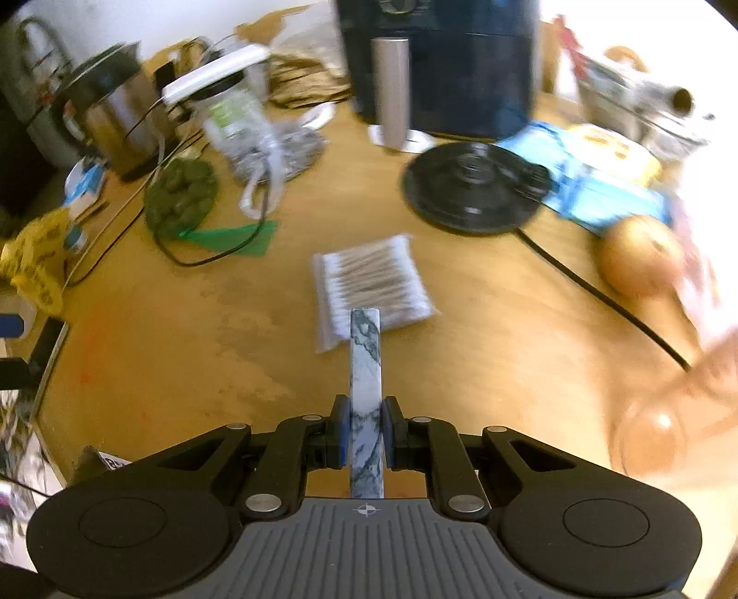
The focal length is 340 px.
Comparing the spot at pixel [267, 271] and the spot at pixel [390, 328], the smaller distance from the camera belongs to the spot at pixel [390, 328].
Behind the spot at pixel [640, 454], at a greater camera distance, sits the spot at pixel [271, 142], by 0.225 m.
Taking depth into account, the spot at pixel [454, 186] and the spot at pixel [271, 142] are 0.235 m apart.
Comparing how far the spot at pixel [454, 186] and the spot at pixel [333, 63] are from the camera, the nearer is the spot at pixel [454, 186].
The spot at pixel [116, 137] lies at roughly 0.435 m from the camera.
